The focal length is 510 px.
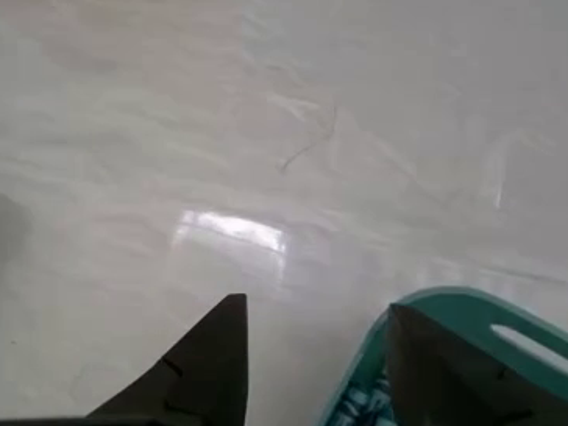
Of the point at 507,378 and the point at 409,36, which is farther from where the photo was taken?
the point at 409,36

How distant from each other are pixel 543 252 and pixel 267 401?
133 millimetres

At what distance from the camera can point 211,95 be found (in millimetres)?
243

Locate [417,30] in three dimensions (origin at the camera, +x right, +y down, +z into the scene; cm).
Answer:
(6.4, -8.8, 25.0)

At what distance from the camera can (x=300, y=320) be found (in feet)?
0.694

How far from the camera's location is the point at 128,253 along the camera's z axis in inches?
8.71

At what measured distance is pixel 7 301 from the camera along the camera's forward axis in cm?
21.6

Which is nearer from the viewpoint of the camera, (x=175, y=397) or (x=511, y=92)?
(x=175, y=397)

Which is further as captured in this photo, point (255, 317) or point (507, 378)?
point (255, 317)

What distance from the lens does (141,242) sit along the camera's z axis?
0.223 meters

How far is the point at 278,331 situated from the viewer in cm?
21.0

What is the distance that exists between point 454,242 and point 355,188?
0.162 feet

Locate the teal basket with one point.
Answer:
[501,345]

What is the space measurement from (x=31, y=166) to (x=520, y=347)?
0.218 m

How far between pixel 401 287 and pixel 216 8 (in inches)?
6.46

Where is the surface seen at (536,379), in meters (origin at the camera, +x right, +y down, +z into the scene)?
(0.088, 0.058, 0.175)

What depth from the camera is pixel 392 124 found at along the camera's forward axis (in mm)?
236

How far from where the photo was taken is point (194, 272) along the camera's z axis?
21.8 cm
